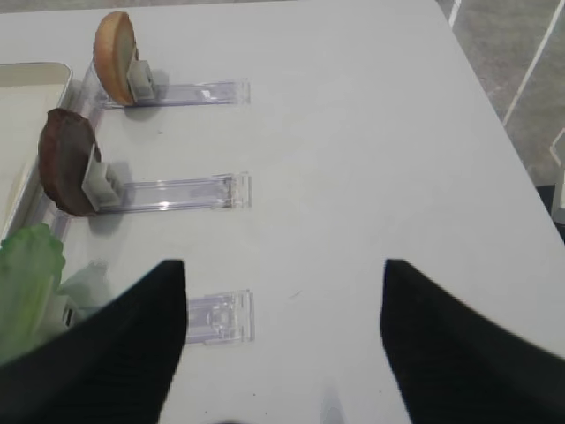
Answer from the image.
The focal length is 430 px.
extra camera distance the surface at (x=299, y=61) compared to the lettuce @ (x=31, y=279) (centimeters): 25.1
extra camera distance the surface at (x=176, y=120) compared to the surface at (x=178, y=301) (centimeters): 36.4
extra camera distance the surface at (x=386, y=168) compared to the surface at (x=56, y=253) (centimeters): 10.3
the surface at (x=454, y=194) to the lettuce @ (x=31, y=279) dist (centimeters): 35.1
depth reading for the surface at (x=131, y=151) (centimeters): 44.8
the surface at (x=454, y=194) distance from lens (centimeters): 40.6
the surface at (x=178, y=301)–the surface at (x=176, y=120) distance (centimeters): 39.2
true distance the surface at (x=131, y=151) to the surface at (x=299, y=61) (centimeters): 23.3
